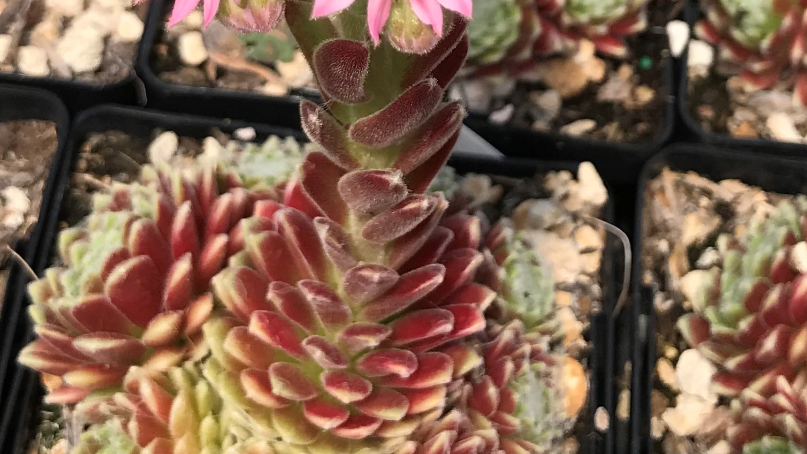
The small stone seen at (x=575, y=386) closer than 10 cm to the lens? No.
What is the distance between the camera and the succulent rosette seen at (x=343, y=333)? 17.5 cm.
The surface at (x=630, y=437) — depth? 21.7 cm.
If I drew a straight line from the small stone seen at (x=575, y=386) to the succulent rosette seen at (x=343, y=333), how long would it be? 5.5 cm.
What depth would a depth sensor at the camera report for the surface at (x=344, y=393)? 17.4 cm.
